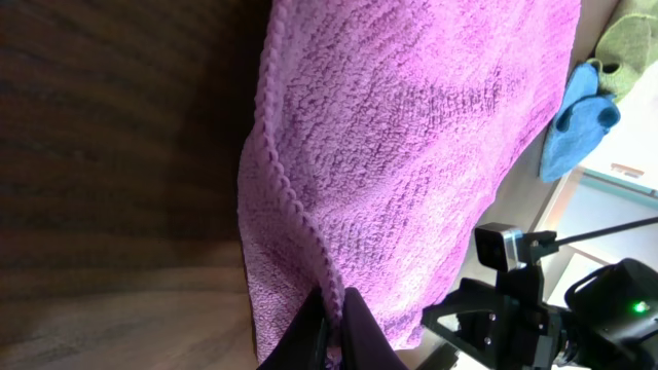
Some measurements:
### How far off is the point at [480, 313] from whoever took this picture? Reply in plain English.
Close to 301 mm.

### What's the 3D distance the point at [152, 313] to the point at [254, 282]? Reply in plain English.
About 29 mm, straight-line.

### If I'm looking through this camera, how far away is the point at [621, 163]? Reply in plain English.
1679 mm or so.

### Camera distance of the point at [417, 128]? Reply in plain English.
About 133 mm from the camera.

